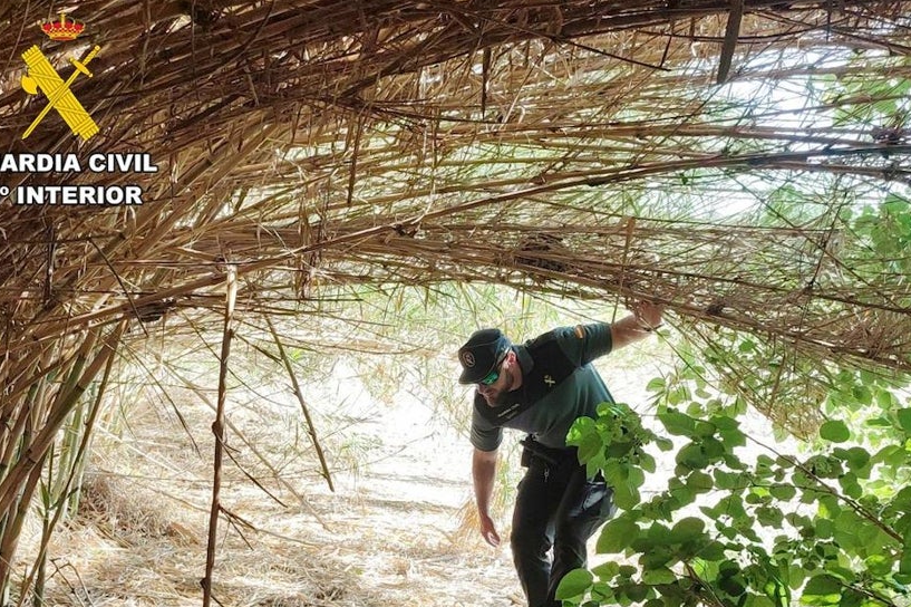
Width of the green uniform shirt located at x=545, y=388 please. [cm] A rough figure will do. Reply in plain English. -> The true width of the green uniform shirt located at x=545, y=388 is 44 cm.
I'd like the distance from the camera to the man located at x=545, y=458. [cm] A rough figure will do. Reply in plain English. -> Seen from the camera, the man located at x=545, y=458 lies at a depth of 438 cm.
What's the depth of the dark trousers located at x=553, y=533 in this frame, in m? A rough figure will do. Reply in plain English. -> The camera is separated from the dark trousers located at x=553, y=533 by 4.50 m.
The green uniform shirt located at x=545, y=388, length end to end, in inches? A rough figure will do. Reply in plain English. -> The overall length of the green uniform shirt located at x=545, y=388 works out to 33 in.
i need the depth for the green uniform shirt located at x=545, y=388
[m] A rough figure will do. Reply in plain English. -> Measured from the camera, the green uniform shirt located at x=545, y=388 is 4.29 m away.
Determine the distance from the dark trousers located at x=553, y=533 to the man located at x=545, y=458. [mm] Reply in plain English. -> As the crow flies, the dark trousers located at x=553, y=533 to the man located at x=545, y=458 is 405 mm.
